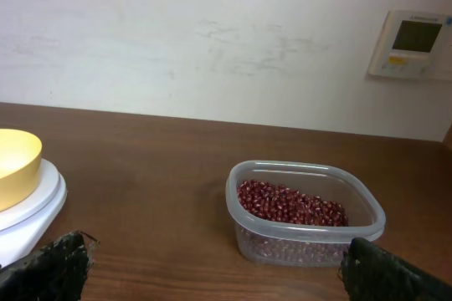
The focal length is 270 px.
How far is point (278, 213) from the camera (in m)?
0.299
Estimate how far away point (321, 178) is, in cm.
34.6
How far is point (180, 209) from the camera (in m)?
0.360
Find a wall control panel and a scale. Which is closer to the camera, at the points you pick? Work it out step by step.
Wall control panel: pixel (418, 43), depth ~ 53.9 cm
Scale: pixel (3, 221), depth ~ 27.0 cm
Depths: 27.0 < 53.9
Closer: scale
